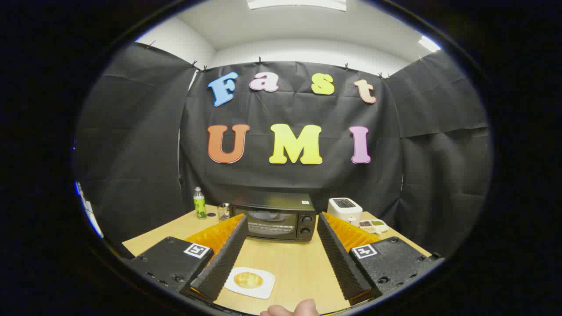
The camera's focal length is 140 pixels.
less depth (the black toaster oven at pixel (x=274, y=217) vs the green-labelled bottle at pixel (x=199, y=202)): The black toaster oven
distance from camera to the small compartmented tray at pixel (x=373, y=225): 54.3 cm
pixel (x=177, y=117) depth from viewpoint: 77.7 cm
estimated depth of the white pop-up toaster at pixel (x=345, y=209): 53.0 cm
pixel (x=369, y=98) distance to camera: 90.9 cm
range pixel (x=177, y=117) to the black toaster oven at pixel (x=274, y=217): 102.3 cm
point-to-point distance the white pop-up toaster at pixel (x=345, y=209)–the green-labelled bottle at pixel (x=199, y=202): 71.0 cm
